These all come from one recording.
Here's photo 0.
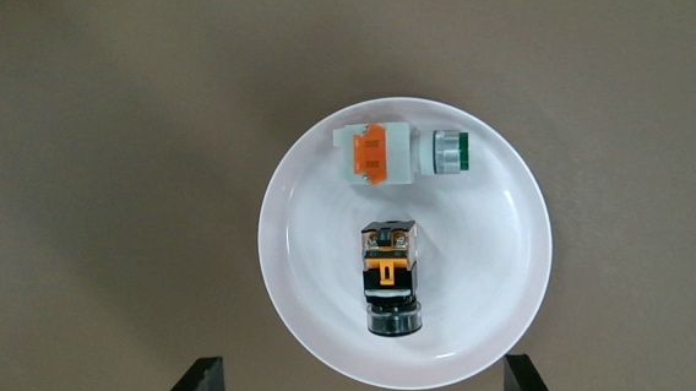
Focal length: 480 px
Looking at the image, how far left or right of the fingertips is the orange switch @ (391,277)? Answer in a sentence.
The sideways correction needed to align the end effector with the orange switch @ (391,277) is 1.0 cm right.
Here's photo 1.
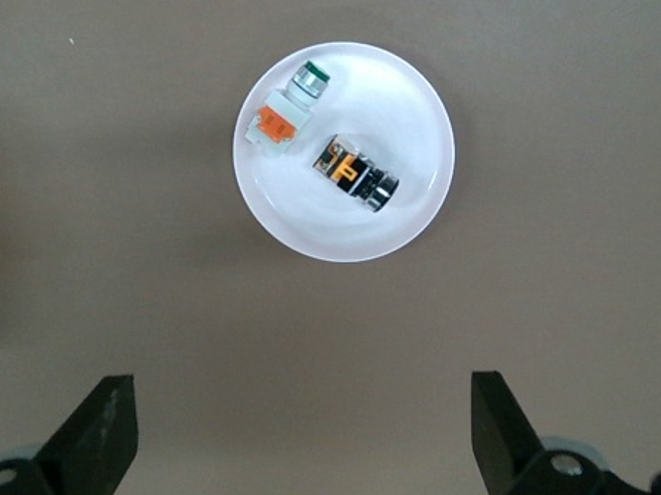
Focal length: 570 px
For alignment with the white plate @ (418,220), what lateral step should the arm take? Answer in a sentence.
The side-to-side move that centers the gripper on the white plate @ (418,220) is 8.0 cm right.
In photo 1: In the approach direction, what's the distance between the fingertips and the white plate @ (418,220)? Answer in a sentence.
Ignoring sideways offset, the white plate @ (418,220) is ahead of the fingertips along the tool axis by 31.8 cm.
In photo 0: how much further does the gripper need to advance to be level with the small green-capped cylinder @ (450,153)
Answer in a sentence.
The remaining forward travel before the fingers are even with the small green-capped cylinder @ (450,153) is 11.9 cm.
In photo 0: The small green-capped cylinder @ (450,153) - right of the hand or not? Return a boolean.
True
